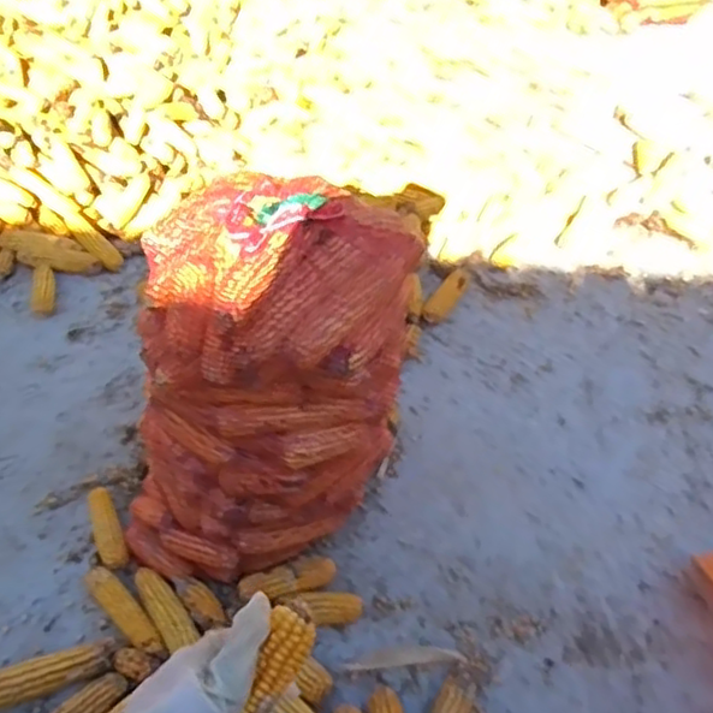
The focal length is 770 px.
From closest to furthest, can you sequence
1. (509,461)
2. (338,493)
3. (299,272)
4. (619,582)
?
(299,272) < (338,493) < (619,582) < (509,461)

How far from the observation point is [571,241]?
1.825m

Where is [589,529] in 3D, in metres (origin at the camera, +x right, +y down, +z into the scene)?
(0.355, 0.269, 1.244)

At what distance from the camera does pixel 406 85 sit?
2201mm

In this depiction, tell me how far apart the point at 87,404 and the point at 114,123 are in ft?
2.982

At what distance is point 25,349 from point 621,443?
1109mm

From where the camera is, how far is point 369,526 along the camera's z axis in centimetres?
119.0

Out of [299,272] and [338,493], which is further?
[338,493]

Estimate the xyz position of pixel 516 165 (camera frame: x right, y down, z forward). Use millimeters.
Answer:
(397, -485, 2038)

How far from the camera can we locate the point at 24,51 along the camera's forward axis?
2325 mm

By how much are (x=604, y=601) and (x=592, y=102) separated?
1.623 metres

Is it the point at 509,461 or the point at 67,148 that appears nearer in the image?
the point at 509,461

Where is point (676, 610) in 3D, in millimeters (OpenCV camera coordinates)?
(445, 359, 1148)

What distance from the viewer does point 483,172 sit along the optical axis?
1980 mm

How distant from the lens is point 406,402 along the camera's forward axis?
141.2 centimetres

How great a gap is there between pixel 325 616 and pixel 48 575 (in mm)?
411

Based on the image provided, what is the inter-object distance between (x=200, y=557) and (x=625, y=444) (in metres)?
0.769

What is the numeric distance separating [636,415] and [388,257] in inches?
29.22

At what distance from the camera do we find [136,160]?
180.0cm

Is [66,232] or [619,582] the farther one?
[66,232]

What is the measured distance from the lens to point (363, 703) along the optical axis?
1003 millimetres

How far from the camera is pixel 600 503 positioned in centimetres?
129.0

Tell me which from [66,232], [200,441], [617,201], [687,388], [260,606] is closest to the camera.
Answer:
[260,606]
